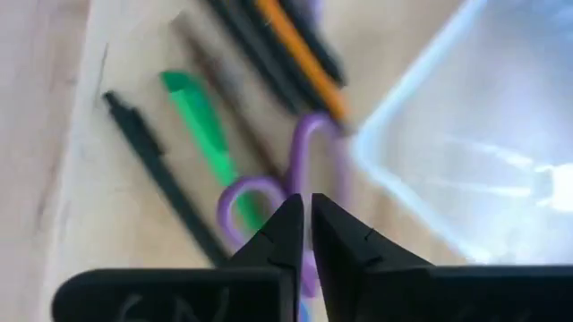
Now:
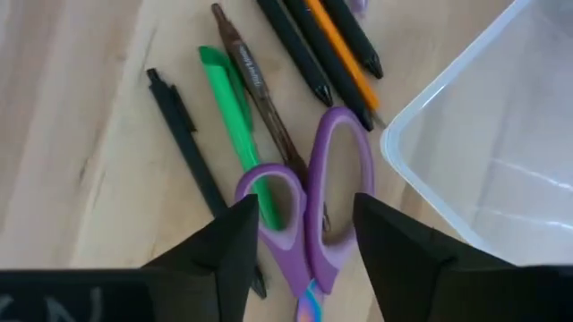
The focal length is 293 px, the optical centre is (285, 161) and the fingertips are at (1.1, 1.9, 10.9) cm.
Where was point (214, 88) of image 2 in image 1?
[181, 110]
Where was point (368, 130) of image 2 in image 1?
[341, 135]
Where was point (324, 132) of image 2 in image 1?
[300, 141]
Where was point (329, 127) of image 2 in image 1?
[303, 135]
